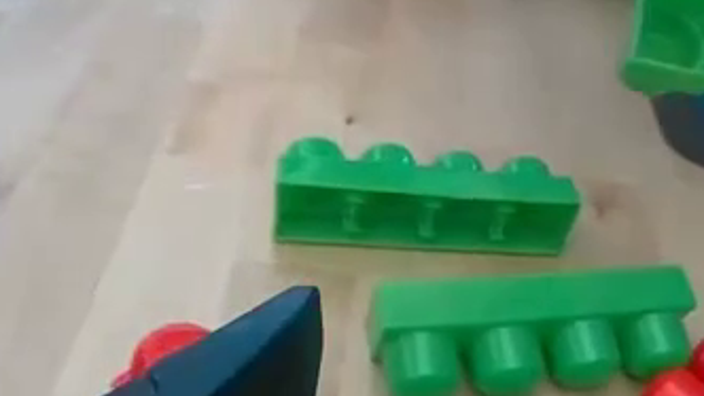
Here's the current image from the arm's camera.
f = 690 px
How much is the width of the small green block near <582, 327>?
3.9 centimeters
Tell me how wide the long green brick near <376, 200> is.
3.6 centimeters
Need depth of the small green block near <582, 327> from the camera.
25.8 centimeters
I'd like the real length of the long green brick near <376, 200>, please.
12.4 centimeters
